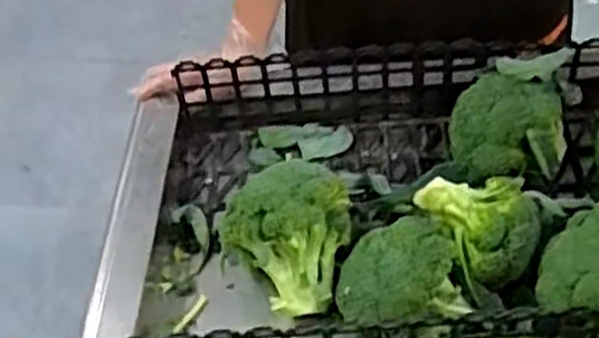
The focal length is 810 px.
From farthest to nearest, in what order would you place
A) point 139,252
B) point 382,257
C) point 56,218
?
1. point 56,218
2. point 139,252
3. point 382,257

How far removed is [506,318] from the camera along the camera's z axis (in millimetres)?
683

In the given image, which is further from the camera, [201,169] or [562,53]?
[201,169]

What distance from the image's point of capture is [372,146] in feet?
3.384

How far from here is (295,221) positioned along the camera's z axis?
31.53 inches

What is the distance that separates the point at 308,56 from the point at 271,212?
0.885ft

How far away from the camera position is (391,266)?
0.735 meters

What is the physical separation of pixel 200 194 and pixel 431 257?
348 mm

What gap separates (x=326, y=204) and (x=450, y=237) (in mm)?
128

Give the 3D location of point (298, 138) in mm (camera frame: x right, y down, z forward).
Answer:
(-1, -38, 1027)

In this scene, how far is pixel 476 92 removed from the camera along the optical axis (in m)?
0.920

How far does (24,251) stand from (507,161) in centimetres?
122.6

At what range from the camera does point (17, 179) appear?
74.03 inches

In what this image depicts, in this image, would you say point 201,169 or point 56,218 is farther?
point 56,218

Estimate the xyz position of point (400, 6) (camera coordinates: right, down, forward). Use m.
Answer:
(0.130, -0.208, 1.066)

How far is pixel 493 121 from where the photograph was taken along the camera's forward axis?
88.8 centimetres

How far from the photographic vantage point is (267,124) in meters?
1.035

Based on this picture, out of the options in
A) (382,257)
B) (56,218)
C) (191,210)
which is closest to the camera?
(382,257)

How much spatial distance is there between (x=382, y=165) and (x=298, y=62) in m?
0.165

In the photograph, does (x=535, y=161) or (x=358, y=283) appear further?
(x=535, y=161)

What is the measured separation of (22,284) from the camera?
1703 mm

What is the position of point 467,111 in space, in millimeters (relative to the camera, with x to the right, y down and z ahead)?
(189, -64, 920)

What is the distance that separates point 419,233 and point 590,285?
16.1 centimetres
